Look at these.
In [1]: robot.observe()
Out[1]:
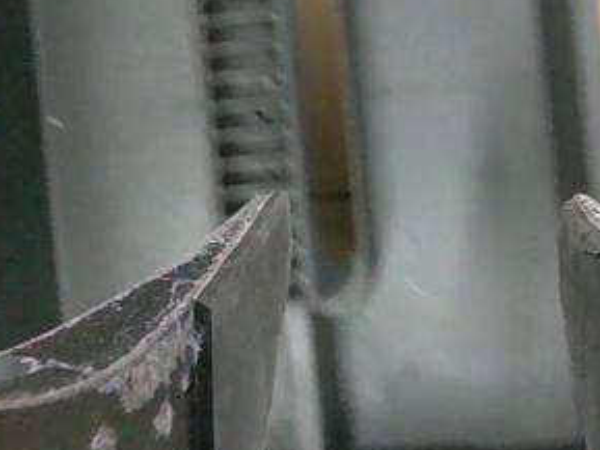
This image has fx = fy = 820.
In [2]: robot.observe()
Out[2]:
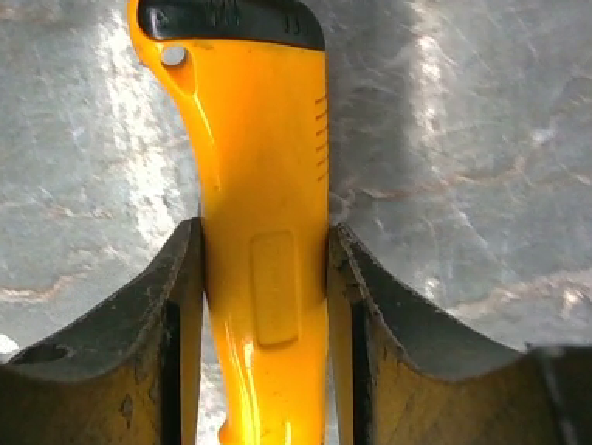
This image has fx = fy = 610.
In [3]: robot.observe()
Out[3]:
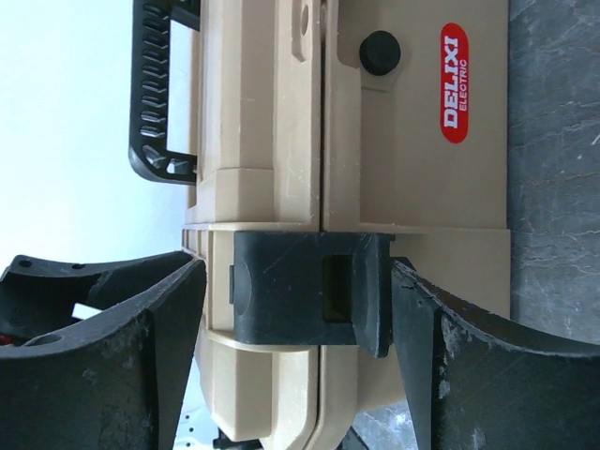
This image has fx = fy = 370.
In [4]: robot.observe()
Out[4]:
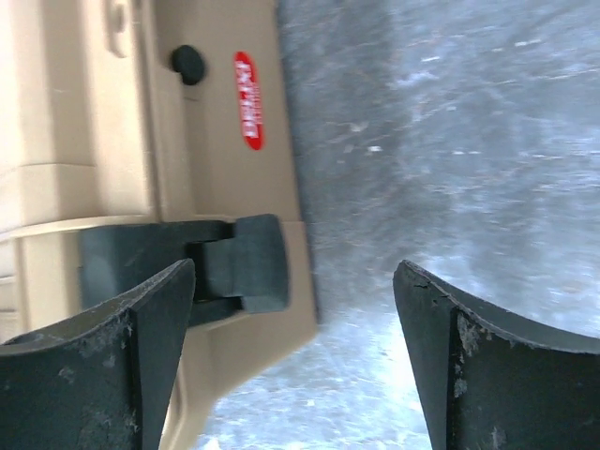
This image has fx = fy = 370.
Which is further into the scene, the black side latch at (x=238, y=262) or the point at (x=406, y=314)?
My answer is the black side latch at (x=238, y=262).
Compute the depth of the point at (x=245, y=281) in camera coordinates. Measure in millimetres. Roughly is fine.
Estimated at 180 millimeters.
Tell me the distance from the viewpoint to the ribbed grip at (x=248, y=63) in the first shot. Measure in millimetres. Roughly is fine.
Depth: 238 millimeters.
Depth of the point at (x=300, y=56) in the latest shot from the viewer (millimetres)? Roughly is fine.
It's 337 millimeters away.
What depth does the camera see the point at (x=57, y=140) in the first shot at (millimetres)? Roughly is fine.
The camera is 299 millimeters from the point at (x=57, y=140) in the first shot.
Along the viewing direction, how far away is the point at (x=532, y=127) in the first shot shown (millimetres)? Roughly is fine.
264 millimeters, roughly.
